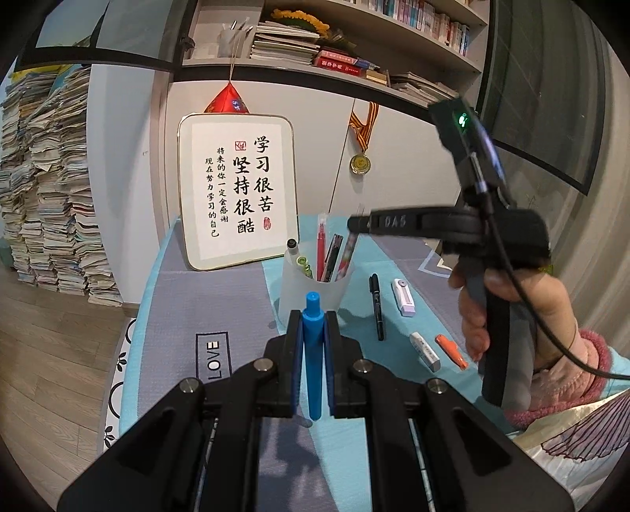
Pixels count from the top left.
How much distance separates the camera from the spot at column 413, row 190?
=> 79.6 centimetres
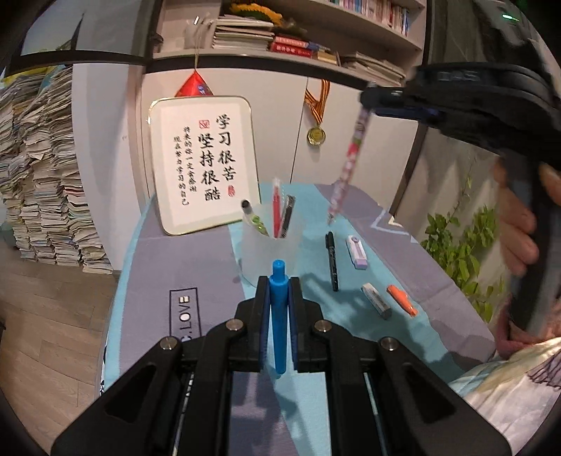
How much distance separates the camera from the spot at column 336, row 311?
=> 26.9 centimetres
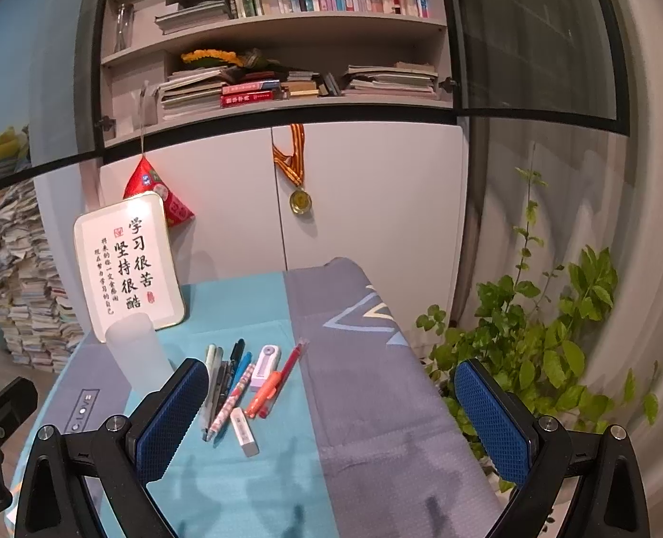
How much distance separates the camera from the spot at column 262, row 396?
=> 31.3 centimetres
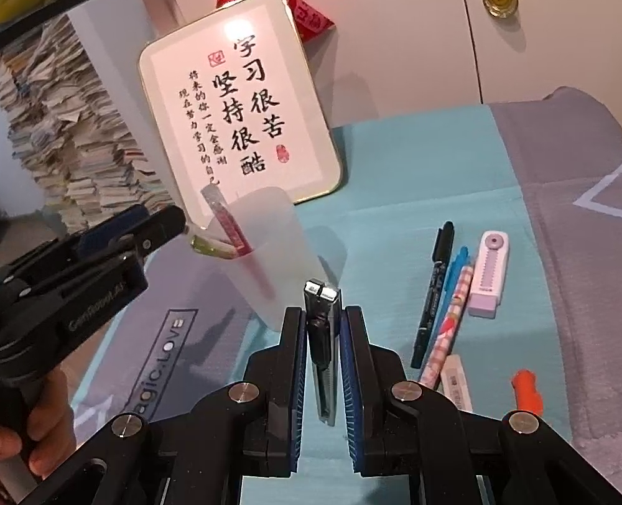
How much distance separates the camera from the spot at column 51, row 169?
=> 125.4 centimetres
